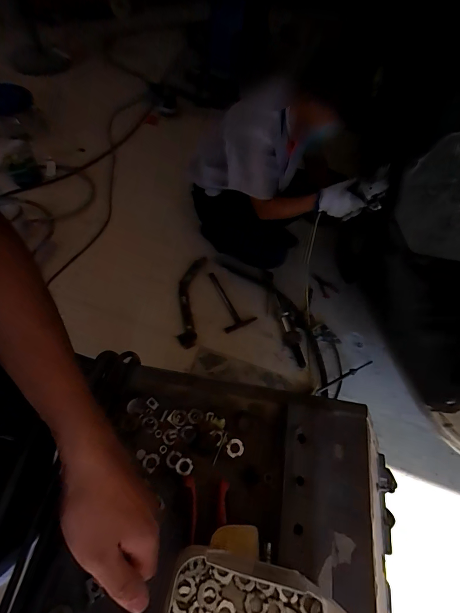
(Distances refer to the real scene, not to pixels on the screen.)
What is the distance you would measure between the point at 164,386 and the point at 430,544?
135.5 centimetres

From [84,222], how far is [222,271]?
0.82 meters

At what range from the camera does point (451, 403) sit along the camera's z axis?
1.13 meters

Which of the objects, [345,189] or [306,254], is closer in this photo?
[345,189]

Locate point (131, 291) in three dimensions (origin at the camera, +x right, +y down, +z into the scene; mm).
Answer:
(-491, -75, 1679)

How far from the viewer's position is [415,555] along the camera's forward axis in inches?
47.89

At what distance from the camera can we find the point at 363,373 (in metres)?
1.45

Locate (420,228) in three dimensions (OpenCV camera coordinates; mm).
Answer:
(566, -232, 1004)

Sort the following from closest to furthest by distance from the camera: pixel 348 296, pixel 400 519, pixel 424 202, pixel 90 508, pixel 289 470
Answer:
pixel 90 508, pixel 289 470, pixel 424 202, pixel 400 519, pixel 348 296

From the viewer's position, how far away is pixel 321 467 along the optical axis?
16.51 inches

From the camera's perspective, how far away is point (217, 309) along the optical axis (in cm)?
155.6

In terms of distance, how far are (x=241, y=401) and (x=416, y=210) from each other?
88.4 cm

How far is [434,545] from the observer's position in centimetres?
123.5

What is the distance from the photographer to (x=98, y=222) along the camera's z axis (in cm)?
182.2

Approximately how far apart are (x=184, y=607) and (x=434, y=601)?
136.1 cm

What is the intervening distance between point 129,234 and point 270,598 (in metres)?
1.70

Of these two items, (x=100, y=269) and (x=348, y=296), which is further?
(x=100, y=269)

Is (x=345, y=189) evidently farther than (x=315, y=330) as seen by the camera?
No

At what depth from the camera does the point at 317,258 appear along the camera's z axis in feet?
5.06

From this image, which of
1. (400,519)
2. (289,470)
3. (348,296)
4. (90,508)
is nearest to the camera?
(90,508)

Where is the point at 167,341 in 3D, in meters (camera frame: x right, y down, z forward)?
(-0.276, 0.158, 1.499)

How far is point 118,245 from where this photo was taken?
69.54 inches

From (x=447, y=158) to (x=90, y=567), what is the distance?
1183mm
